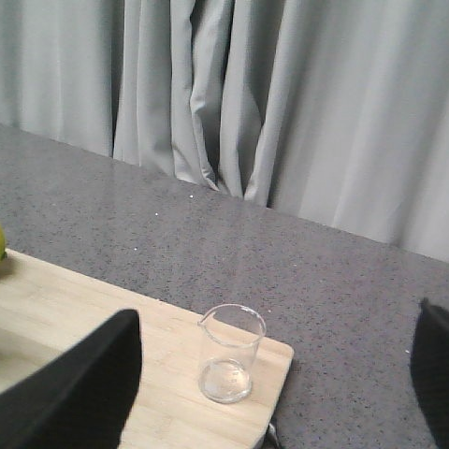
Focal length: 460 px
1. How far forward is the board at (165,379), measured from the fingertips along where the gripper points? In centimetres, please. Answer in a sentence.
The remaining forward travel before the fingers are even with the board at (165,379) is 20.3 cm.
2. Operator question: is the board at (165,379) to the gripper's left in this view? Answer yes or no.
Yes.
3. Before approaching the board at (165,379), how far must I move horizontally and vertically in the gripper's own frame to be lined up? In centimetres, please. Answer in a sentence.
The sideways and vertical offset from the gripper's axis to the board at (165,379) is 9.4 cm to the left and 18.2 cm down.
